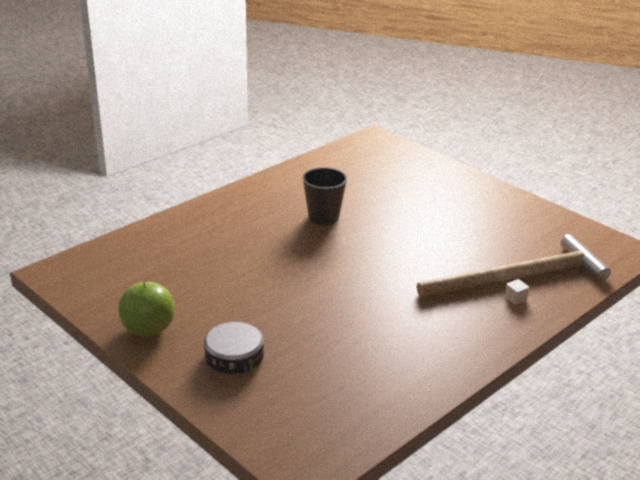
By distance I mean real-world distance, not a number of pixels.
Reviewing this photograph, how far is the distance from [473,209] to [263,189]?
15.66 inches

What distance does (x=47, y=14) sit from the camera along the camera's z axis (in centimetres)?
465.9

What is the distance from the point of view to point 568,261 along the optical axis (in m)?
1.545

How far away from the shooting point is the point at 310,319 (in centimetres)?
142.7

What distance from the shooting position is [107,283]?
4.916ft

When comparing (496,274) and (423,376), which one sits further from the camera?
(496,274)

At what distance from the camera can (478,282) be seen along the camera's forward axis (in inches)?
58.91

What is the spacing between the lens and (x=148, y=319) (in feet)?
4.394

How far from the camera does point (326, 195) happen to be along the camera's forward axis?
162.4 centimetres

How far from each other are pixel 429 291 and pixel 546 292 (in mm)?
195

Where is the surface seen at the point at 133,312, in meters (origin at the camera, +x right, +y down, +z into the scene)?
(-0.268, 0.104, 1.338)

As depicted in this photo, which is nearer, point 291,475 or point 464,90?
point 291,475

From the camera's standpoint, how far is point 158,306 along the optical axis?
1.344 metres

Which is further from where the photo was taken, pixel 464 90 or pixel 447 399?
pixel 464 90

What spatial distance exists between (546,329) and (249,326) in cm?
45.2

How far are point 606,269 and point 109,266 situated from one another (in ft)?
2.679

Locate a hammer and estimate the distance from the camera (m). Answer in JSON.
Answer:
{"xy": [520, 270], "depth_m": 1.518}

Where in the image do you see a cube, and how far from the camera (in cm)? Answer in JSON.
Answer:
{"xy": [516, 291], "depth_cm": 146.0}

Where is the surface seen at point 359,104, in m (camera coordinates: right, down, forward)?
(0.161, -0.551, 3.783)
